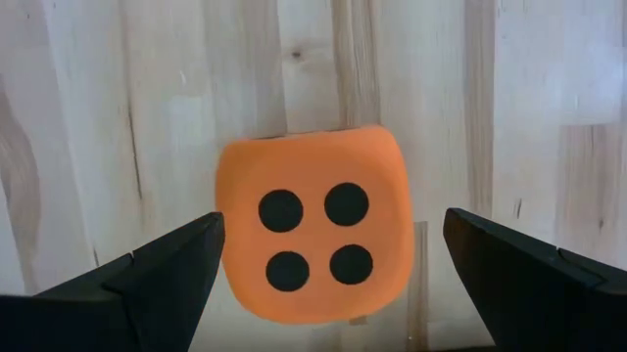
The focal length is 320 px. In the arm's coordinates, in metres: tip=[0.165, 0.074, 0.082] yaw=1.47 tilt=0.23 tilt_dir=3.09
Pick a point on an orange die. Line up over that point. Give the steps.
Orange die: pixel (312, 189)
Going straight down, the gripper lands at: (339, 217)
Offset right in the picture ≈ -0.011 m
Offset up in the picture ≈ 0.011 m
Picture right, in the arm's axes = (cos(yaw), sin(yaw)) = (cos(1.47), sin(1.47)) = (0.101, 0.995)
Picture up, in the arm's axes = (-sin(yaw), cos(yaw)) = (-0.995, 0.101)
Move = offset right * picture right + offset up * picture up = -0.011 * (0.101, 0.995) + 0.011 * (-0.995, 0.101) = (-0.012, -0.010) m
Target = tip + move = (0.165, 0.074) + (-0.012, -0.010) = (0.153, 0.064) m
Distance to move = sqrt((-0.012)^2 + (-0.010)^2) = 0.016 m
Lined up before the move (within 0.02 m)? 0.016 < 0.02, so yes
